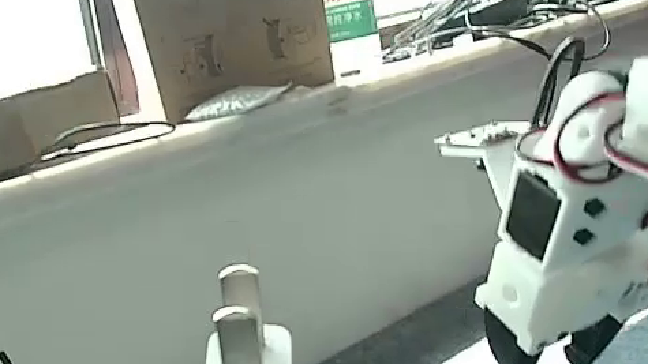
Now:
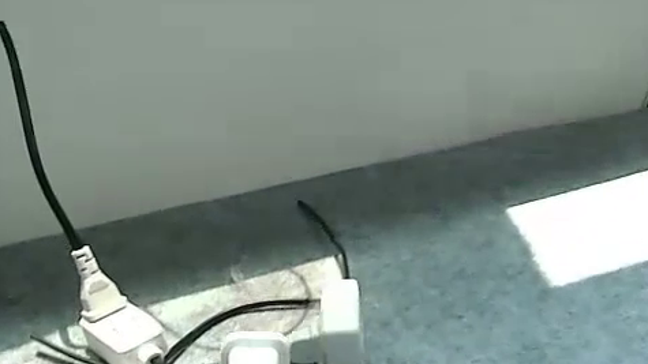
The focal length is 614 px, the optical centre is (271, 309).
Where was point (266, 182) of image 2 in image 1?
out of view
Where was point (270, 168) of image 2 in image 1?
out of view
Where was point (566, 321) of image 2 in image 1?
out of view
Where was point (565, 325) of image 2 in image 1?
out of view
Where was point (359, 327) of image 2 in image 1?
out of view
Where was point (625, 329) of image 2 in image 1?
out of view
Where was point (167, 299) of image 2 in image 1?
out of view
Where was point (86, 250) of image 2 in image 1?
out of view
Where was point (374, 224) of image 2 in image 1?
out of view
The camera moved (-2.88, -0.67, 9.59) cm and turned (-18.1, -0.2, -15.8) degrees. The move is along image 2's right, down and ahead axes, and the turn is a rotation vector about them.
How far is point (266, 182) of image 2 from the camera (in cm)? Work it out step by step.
Same point in image 1: out of view, so can't triangulate
Estimated depth ≈ 49.0 cm
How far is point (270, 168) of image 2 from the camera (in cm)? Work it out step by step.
Same point in image 1: out of view, so can't triangulate
Estimated depth ≈ 48.5 cm
